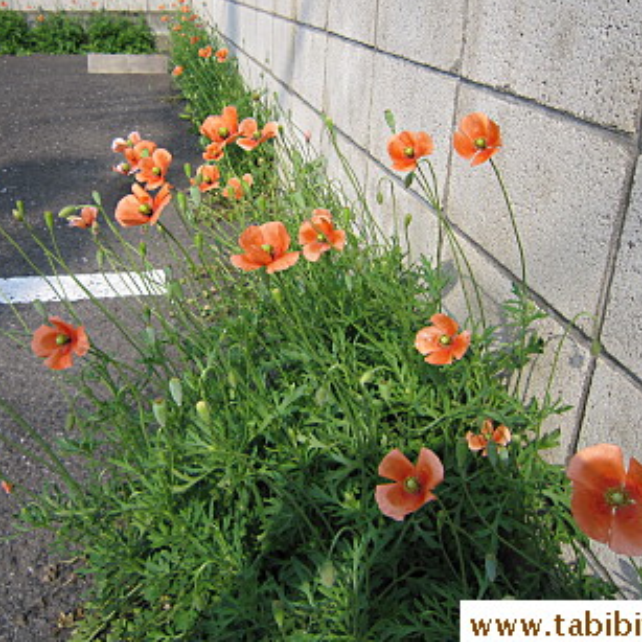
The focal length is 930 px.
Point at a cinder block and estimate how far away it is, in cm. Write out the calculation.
Position in the image: (542, 199)
Opposite edges: (484, 90), (594, 310)
Apparent size = √((594 - 484)² + (310 - 90)²) = 246 px
True size ≈ 27.0 cm
Depth = focal length · true size / apparent size = 930 · 27.0 / 246 = 102.1 cm
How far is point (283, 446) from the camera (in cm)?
105.2
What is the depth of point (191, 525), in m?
1.03
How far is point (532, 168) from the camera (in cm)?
104.8
